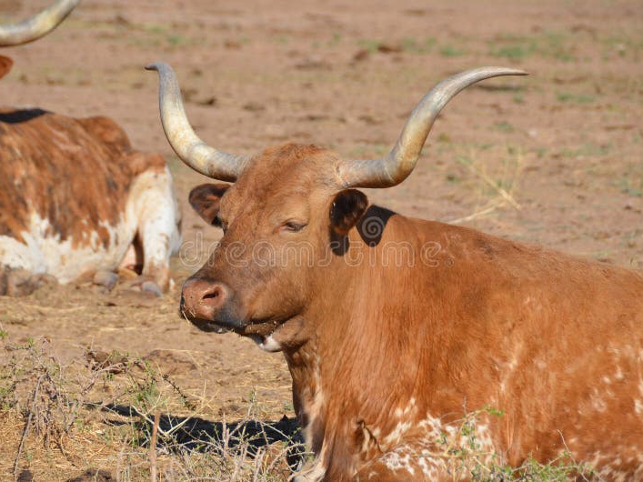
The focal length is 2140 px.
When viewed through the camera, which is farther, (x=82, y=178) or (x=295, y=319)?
(x=82, y=178)

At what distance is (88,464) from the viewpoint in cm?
1104

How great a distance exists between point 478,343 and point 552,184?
14.4m

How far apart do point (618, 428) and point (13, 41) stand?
39.0 ft

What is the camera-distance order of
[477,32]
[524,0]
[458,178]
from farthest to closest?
1. [524,0]
2. [477,32]
3. [458,178]

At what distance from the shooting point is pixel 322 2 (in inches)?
2381

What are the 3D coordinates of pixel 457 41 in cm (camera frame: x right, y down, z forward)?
(290, -427, 4582)

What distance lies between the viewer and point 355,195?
385 inches

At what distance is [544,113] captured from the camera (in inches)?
1238

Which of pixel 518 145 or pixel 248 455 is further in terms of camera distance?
pixel 518 145

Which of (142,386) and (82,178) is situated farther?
(82,178)

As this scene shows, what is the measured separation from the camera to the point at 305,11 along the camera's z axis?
184 feet

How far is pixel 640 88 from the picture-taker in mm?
34512

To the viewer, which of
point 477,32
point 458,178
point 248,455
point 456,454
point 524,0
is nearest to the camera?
point 456,454

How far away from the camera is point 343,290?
33.7 ft

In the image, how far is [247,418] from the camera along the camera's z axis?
34.4 feet

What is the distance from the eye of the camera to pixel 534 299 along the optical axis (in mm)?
10276

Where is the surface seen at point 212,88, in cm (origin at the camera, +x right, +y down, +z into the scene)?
(-179, -250, 3515)

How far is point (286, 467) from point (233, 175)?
1.48 m

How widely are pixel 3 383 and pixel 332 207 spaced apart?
3430mm

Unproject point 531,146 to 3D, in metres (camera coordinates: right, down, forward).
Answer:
(2.68, -1.20, 27.33)

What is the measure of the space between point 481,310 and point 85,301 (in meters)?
7.98

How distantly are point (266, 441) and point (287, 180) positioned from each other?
166 centimetres
